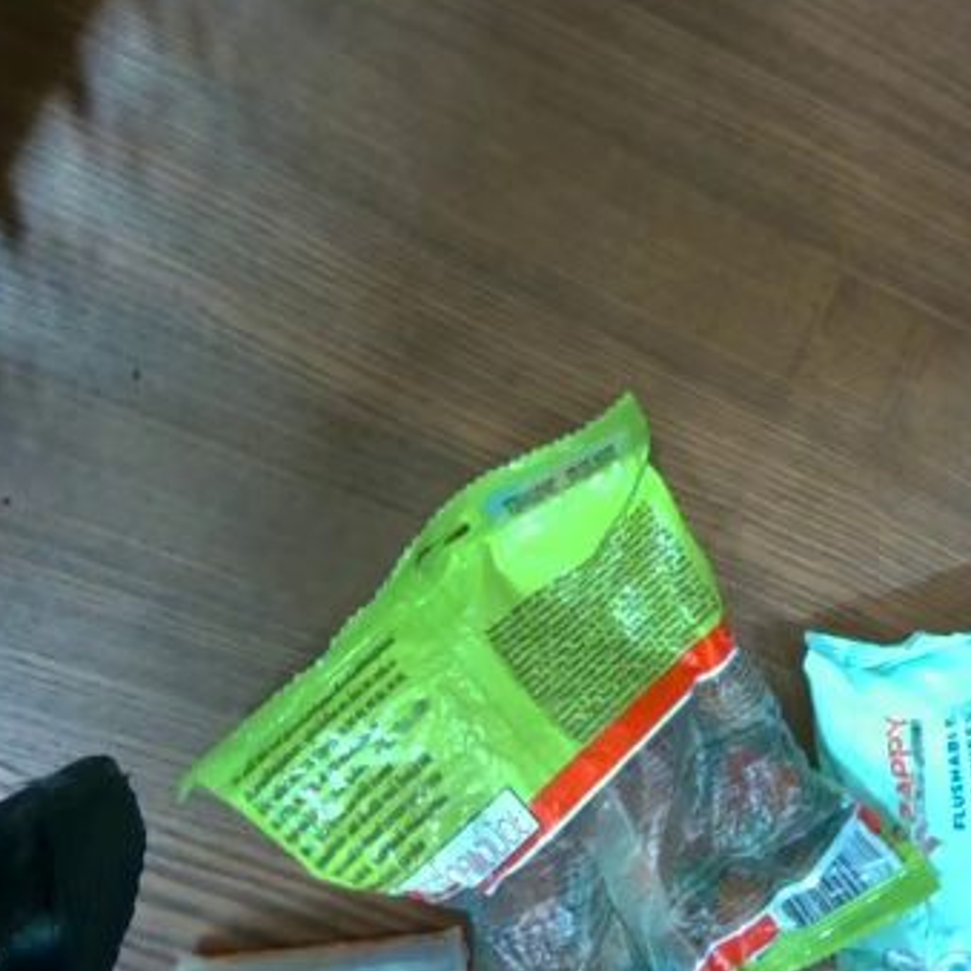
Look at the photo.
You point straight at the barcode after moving seven centimetres to the right and fourteen centimetres down.
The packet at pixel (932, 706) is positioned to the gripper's right.
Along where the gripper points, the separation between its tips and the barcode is eleven centimetres.
